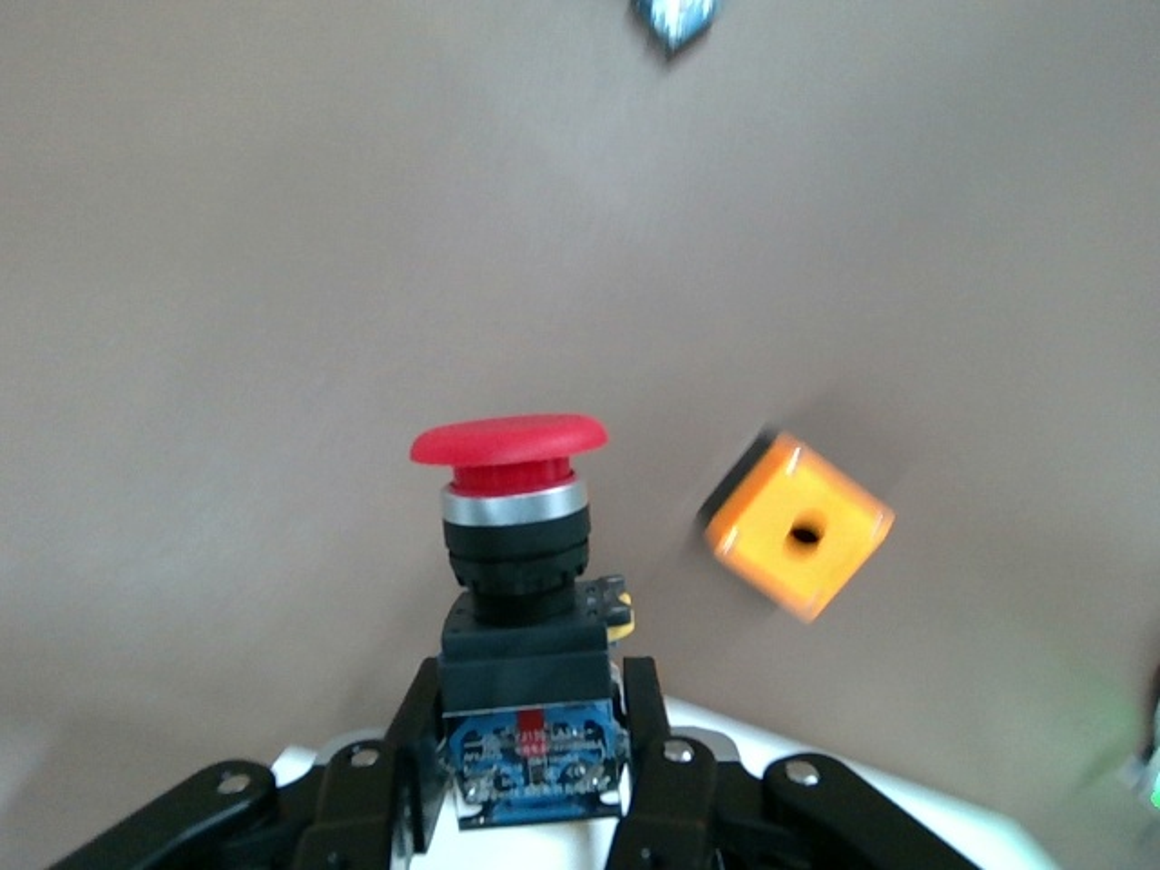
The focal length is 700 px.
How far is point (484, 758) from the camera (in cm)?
14.0
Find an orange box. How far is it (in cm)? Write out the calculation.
Location: (791, 524)
Endpoints: (728, 476), (853, 572)
Size in pixels = √((853 - 728)² + (572 - 476)²) = 158 px
Actual size ≈ 9.7 cm
Depth = focal length × actual size / size in pixels = 700 × 9.7 / 158 = 43.0 cm
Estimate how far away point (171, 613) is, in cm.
47.5
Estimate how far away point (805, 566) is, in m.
0.416
